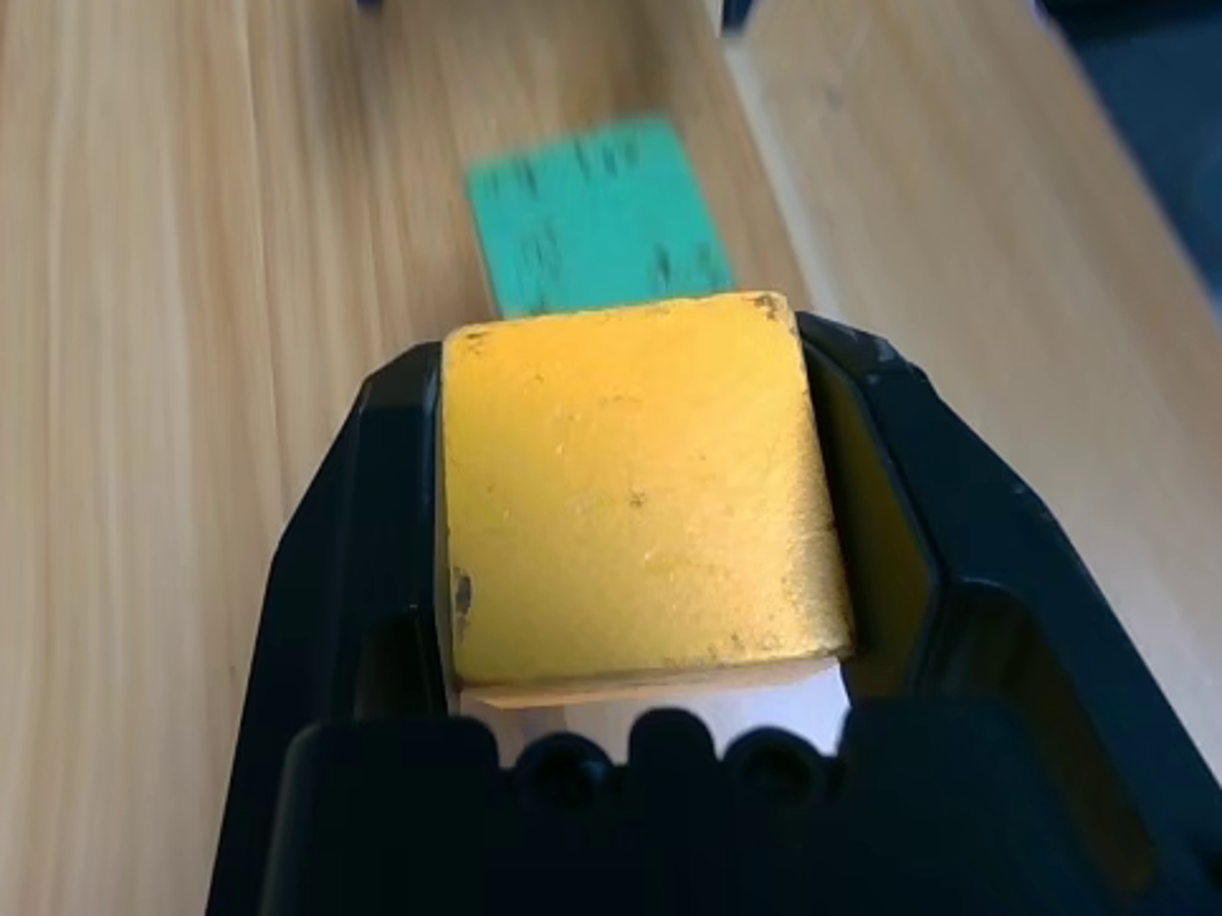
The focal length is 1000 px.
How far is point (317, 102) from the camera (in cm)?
29.5
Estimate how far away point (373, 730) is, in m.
0.07
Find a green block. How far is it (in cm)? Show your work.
Location: (593, 221)
Endpoints: (483, 254), (701, 199)
Apparent span = √((701 - 483)² + (254 - 199)²) = 225 px
Real span ≈ 4.0 cm
Depth = focal length · real span / apparent span = 1000 · 4.0 / 225 = 17.8 cm
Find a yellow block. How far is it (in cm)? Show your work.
Location: (638, 509)
Endpoints: (613, 311), (657, 683)
Apparent span = √((657 - 613)² + (683 - 311)²) = 375 px
Real span ≈ 4.2 cm
Depth = focal length · real span / apparent span = 1000 · 4.2 / 375 = 11.2 cm
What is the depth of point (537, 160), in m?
0.19
